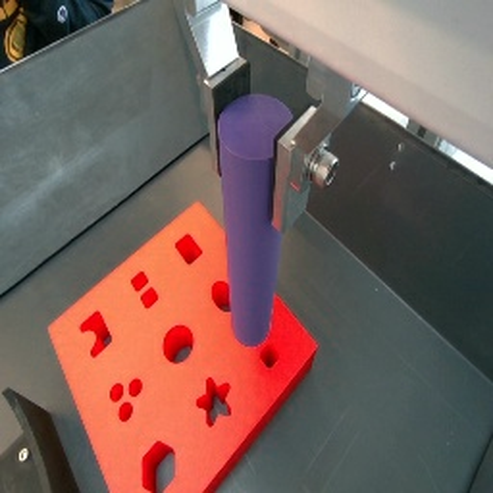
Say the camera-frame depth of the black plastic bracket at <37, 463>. I'd say 28.7 cm.
